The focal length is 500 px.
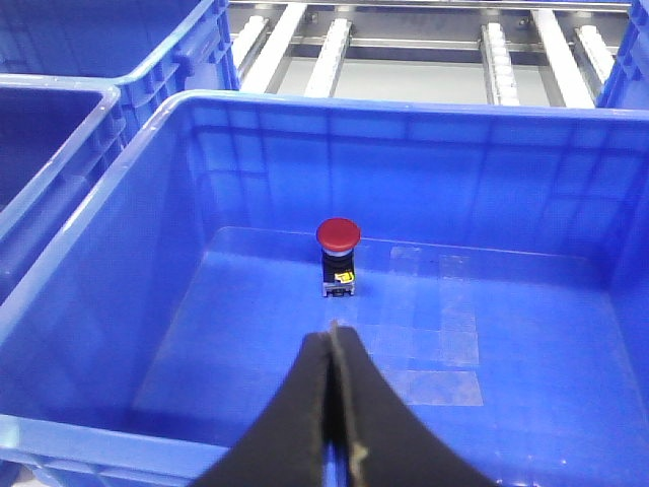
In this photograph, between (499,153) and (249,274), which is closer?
(499,153)

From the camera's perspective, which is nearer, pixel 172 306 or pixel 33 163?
pixel 172 306

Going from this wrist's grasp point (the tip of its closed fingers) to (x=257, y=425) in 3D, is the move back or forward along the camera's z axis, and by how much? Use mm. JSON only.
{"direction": "back", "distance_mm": 39}

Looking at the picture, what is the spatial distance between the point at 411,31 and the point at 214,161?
2.297 ft

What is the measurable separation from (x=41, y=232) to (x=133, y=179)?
0.240ft

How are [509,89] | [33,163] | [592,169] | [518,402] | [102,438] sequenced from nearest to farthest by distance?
[102,438]
[518,402]
[592,169]
[33,163]
[509,89]

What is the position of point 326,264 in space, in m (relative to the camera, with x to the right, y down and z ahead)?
(0.004, 0.030, 0.454)

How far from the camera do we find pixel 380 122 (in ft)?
1.423

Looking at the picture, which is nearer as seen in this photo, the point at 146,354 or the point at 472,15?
the point at 146,354

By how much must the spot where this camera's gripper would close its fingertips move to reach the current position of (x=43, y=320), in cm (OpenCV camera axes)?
(-16.6, 2.0, 17.8)

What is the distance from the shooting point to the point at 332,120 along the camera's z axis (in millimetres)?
440

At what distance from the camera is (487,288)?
481 millimetres

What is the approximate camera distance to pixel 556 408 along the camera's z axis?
0.394 meters

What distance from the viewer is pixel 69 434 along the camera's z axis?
22.5cm

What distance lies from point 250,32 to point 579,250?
746mm

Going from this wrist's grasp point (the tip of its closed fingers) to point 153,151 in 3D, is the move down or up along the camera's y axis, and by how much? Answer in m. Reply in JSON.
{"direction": "up", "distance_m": 0.097}

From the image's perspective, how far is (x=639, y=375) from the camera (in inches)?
15.78

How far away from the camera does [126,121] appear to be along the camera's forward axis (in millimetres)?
476

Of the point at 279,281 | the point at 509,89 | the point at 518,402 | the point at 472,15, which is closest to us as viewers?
the point at 518,402

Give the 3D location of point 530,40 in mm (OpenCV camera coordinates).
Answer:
(411, -376, 989)

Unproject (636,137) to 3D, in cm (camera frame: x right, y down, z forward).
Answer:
(25.5, -7.6, 40.8)

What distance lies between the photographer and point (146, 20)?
0.750 meters

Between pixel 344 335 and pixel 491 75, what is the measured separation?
2.772 ft

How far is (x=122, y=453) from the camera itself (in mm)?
218

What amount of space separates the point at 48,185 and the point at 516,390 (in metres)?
0.394

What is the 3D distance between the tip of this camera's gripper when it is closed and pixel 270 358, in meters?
0.333

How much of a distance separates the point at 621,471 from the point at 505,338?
12.5cm
